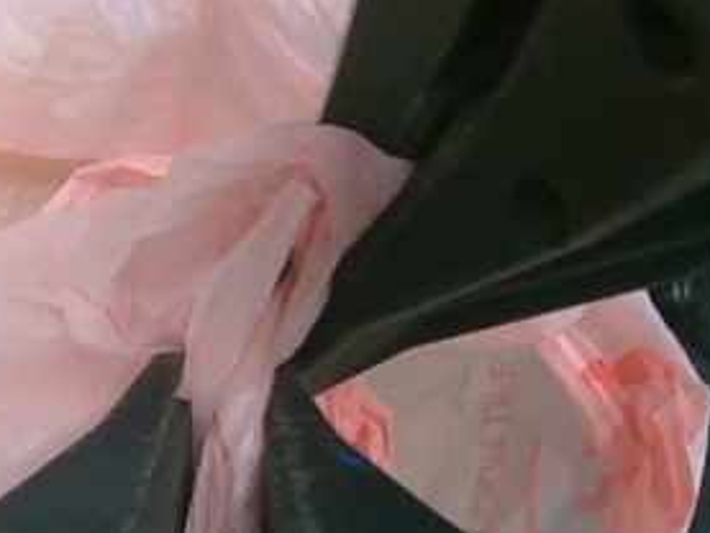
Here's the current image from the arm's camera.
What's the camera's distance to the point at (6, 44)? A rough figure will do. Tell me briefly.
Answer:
Looks like 9 inches.
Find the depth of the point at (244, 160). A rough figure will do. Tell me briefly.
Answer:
5 inches from the camera.
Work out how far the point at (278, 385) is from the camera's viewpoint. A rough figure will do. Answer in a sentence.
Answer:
It's 5 inches away.
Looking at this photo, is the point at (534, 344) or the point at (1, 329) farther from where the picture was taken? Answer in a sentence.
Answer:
The point at (534, 344) is more distant.
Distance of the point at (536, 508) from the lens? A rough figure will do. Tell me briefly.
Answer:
About 10 inches from the camera.
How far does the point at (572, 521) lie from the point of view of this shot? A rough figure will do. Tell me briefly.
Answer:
Approximately 10 inches.
